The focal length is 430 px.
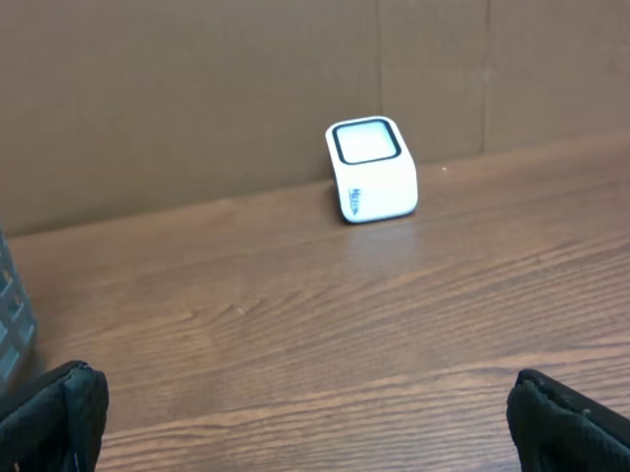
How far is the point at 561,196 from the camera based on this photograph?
1.628ft

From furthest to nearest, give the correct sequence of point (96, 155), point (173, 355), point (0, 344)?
point (96, 155)
point (173, 355)
point (0, 344)

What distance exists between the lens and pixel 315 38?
546mm

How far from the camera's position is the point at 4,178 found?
59.5cm

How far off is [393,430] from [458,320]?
115 millimetres

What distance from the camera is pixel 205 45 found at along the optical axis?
1.765 feet

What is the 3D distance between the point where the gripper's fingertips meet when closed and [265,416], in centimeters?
21.8

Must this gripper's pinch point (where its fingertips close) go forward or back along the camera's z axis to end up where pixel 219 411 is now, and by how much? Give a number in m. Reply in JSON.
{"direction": "forward", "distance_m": 0.205}

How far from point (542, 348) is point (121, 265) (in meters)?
0.440

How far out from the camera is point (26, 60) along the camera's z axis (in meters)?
0.525

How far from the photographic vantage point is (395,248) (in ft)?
1.474

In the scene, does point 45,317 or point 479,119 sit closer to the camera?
point 45,317

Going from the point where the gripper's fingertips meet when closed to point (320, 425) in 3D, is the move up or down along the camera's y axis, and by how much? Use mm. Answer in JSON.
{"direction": "down", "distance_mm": 91}

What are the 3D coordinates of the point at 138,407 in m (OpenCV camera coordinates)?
(-0.132, 0.128, 0.312)

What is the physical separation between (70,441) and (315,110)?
55.2cm

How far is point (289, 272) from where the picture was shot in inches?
17.33

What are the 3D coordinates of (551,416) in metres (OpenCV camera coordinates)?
(0.045, 0.034, 0.081)

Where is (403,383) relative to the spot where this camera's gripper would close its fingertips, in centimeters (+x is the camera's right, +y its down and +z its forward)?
(6.6, 7.0, 20.5)

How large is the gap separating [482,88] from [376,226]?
27.4cm

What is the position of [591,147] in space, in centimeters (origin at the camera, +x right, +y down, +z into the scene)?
(38.5, -12.4, 60.1)

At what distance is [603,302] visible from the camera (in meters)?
0.341

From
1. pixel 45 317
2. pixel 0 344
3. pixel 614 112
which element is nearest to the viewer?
pixel 0 344

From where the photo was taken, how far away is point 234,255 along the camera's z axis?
0.485 m

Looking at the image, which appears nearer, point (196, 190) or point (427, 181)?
point (427, 181)

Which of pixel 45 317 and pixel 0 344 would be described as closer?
pixel 0 344

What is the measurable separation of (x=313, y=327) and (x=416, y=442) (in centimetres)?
12.9

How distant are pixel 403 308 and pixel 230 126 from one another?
14.42 inches
